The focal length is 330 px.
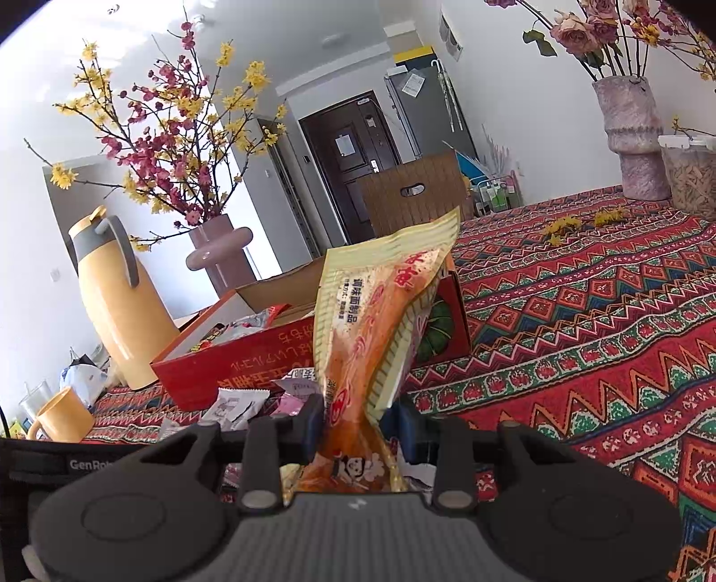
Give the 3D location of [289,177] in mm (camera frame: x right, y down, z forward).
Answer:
(-811, -1721, 3601)

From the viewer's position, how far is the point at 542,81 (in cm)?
84.0

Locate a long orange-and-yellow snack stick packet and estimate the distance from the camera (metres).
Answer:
(381, 313), 0.132 metres

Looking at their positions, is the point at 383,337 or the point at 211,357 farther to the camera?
the point at 211,357

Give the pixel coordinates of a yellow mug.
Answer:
(58, 413)

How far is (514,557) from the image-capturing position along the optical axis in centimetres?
3.8

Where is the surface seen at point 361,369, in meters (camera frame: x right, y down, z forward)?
(0.001, 0.017, 0.125)

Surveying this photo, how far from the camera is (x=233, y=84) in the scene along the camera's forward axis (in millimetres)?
2651

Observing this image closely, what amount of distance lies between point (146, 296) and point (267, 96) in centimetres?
408.4

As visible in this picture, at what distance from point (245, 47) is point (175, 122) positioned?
123.74 inches

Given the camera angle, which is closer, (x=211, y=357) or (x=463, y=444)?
(x=463, y=444)

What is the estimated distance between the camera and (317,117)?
4.019 meters

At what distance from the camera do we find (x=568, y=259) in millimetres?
330

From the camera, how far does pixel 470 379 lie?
8.90 inches

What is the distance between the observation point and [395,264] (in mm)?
151

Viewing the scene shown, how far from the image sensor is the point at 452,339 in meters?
0.247

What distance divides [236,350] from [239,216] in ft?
9.210

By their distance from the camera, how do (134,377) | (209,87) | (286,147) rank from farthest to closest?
(286,147) > (209,87) > (134,377)

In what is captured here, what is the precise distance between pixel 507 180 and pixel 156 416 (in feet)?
6.742
